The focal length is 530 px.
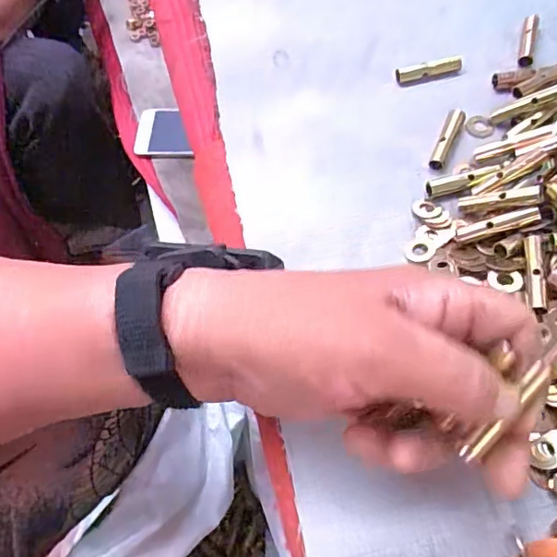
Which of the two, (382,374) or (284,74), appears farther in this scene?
(284,74)

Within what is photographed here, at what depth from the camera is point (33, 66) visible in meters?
0.658

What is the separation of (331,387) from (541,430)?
128 millimetres

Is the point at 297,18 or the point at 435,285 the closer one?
the point at 435,285

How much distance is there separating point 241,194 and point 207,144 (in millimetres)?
56

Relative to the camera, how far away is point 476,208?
0.990ft

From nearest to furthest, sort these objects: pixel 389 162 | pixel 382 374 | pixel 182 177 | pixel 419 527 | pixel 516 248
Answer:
pixel 382 374 < pixel 419 527 < pixel 516 248 < pixel 389 162 < pixel 182 177

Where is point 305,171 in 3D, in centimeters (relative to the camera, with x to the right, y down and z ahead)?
(1.6, -6.4, 32.2)

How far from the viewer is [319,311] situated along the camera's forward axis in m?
0.185

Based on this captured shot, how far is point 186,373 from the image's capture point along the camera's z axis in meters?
0.210

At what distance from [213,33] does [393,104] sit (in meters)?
0.135

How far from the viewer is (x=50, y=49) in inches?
26.16

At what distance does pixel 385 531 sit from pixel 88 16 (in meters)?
0.717

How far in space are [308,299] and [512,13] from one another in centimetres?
32.9

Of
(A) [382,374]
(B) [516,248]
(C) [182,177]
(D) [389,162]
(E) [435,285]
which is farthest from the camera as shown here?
(C) [182,177]

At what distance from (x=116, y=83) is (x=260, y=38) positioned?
36.5 cm

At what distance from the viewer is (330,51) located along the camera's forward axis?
36.8 cm

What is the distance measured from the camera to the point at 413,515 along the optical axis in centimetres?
23.4

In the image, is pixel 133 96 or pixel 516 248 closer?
pixel 516 248

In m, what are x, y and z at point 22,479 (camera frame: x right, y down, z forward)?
(-0.146, 0.115, 0.303)

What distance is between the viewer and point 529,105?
32.0 centimetres

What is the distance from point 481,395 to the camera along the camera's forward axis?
0.179 meters

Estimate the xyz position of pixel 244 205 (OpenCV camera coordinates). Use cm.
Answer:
(-2.0, -4.3, 31.2)
